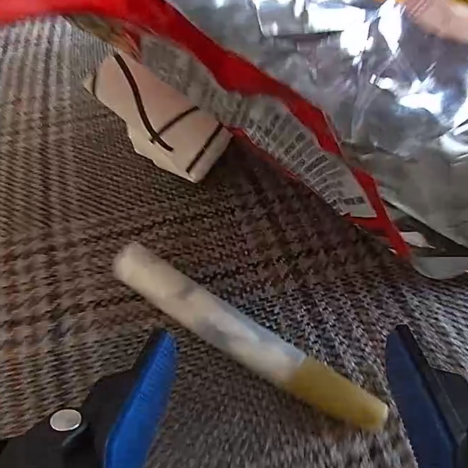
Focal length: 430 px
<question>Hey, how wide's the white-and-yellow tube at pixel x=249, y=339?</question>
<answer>0.013 meters.</answer>
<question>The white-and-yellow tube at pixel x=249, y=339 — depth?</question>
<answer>0.126 meters.</answer>
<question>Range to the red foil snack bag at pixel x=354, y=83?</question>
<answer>0.092 meters.</answer>
